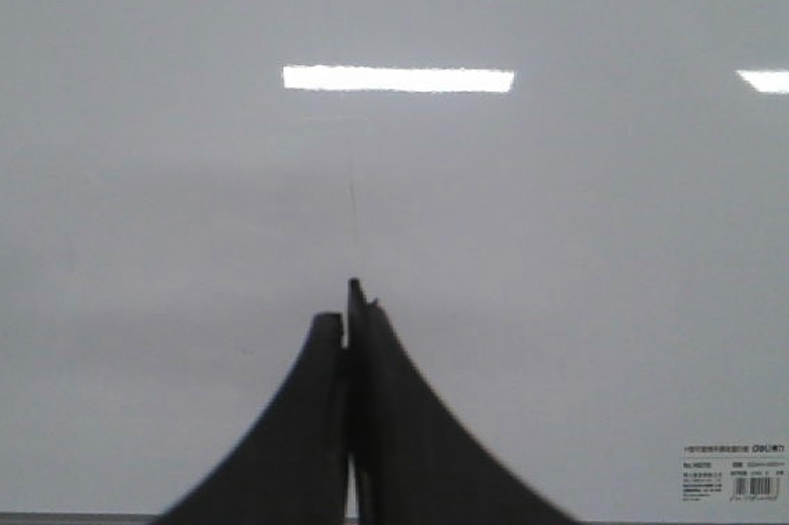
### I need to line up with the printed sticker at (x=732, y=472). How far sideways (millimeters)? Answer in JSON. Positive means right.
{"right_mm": 184}

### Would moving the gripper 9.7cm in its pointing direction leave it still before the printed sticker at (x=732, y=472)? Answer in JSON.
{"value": true}

